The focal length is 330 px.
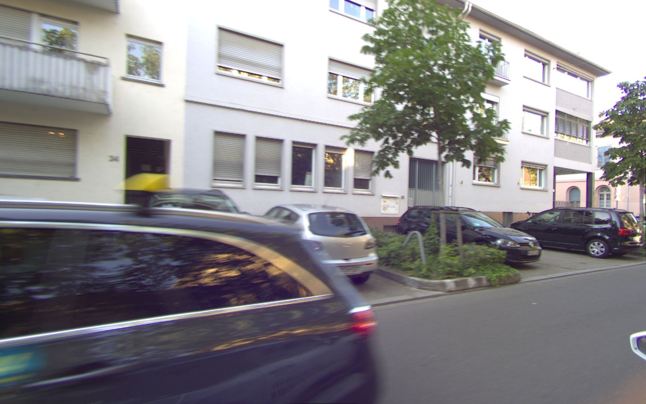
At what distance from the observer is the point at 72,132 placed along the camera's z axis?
8.84m

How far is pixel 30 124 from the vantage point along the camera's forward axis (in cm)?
841

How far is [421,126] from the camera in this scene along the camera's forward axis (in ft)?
24.4

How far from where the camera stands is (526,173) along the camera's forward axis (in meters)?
21.0

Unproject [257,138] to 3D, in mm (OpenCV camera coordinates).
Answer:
(-2340, -2177, 11405)

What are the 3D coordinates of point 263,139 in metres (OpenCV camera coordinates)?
(-2.13, -2.18, 11.51)

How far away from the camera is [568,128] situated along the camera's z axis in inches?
860

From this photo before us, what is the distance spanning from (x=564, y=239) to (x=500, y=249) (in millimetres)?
6756

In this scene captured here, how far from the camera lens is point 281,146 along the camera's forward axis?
38.5 feet

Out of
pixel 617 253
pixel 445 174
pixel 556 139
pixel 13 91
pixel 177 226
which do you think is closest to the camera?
pixel 177 226

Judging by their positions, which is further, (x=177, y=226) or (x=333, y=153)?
(x=333, y=153)

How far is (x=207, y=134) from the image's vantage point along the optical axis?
10.4 meters

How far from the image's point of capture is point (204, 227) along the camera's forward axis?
5.09ft

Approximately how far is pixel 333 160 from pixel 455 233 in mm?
7012

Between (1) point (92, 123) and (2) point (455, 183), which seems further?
(2) point (455, 183)

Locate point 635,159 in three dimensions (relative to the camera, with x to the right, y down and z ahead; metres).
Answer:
(12.31, -1.74, 13.16)

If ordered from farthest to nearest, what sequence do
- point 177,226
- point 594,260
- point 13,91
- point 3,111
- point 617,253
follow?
point 617,253, point 594,260, point 3,111, point 13,91, point 177,226

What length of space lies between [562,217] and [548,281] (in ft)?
21.7

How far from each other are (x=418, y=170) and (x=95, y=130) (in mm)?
14026

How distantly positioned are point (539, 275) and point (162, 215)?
857cm

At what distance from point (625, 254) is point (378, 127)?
10.1 m

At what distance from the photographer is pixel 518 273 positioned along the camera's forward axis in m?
7.78

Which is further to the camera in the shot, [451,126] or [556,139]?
[556,139]
